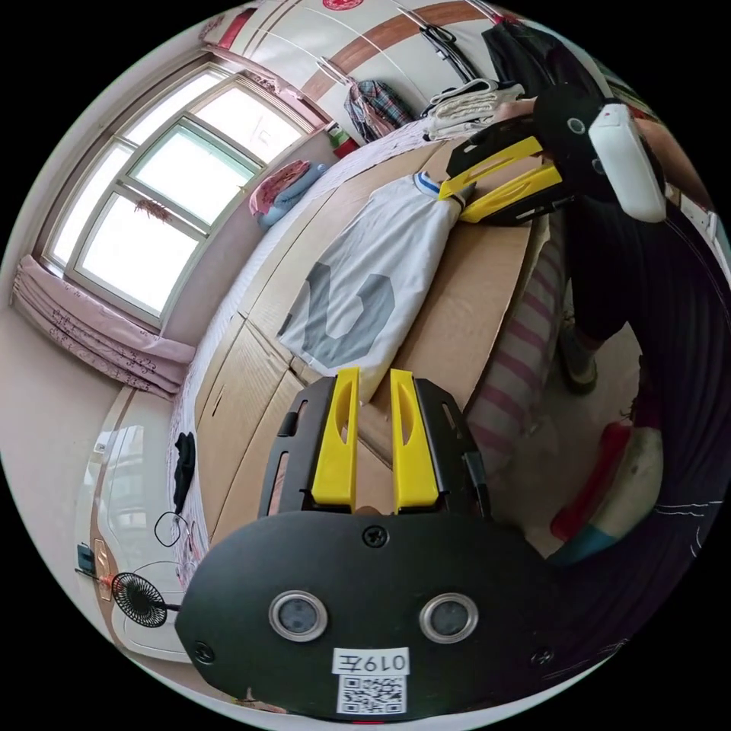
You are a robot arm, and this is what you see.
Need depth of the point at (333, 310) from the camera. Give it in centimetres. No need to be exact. about 34 cm
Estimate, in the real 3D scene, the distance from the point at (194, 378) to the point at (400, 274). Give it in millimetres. about 1784 mm
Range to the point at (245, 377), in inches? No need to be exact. about 21 in
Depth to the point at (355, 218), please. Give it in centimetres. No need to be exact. about 40 cm
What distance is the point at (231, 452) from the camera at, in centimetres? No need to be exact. about 44 cm
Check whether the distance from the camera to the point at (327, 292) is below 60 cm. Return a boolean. true
